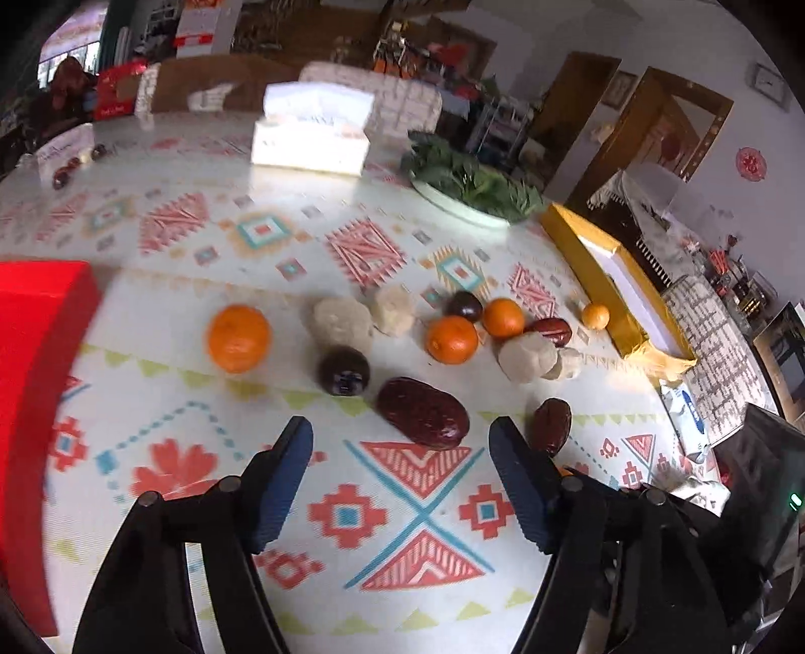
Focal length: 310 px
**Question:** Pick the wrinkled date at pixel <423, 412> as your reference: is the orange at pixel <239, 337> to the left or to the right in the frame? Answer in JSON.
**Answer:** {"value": "left"}

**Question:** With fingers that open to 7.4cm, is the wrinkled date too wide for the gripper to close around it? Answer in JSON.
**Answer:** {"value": false}

